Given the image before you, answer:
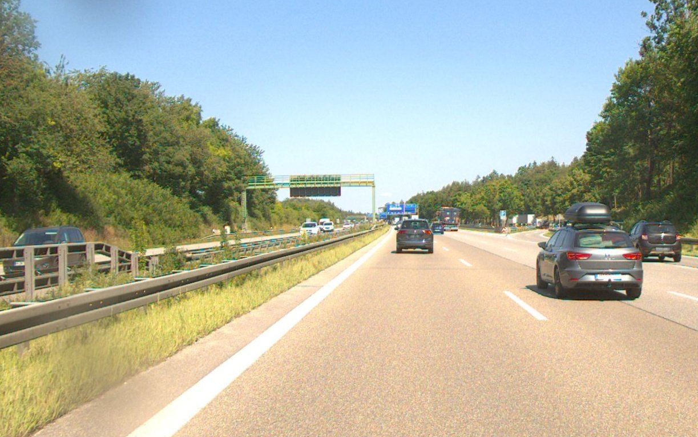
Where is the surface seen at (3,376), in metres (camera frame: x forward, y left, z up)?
(7.14, 2.56, -1.13)

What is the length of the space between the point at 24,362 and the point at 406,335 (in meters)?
5.86

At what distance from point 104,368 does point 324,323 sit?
17.6 feet

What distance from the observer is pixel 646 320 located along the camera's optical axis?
1371 centimetres

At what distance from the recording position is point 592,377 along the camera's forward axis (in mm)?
8855

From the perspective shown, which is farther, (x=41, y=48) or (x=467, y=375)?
(x=41, y=48)

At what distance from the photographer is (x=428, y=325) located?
13.2m

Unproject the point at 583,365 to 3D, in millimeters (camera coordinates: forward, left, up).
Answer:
(9660, -2502, -1494)

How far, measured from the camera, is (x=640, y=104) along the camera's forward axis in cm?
7553

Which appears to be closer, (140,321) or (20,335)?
(20,335)

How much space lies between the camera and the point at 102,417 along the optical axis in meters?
7.21

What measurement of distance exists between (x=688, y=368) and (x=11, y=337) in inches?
254

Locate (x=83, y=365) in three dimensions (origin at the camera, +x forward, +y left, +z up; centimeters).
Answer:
(834, 231, -123)

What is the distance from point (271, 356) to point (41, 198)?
2648 inches

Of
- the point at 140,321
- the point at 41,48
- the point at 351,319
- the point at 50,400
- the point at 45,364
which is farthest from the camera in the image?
the point at 41,48

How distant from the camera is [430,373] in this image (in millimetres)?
9120

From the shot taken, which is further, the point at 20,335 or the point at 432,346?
the point at 432,346

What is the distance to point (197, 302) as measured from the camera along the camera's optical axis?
13223 mm

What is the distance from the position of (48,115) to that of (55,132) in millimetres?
2216

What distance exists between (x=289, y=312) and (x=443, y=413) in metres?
7.93

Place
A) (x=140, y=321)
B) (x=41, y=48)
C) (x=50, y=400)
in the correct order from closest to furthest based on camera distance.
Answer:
(x=50, y=400)
(x=140, y=321)
(x=41, y=48)

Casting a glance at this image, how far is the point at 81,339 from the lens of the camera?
985 centimetres

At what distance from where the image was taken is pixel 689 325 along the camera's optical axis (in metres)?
13.2
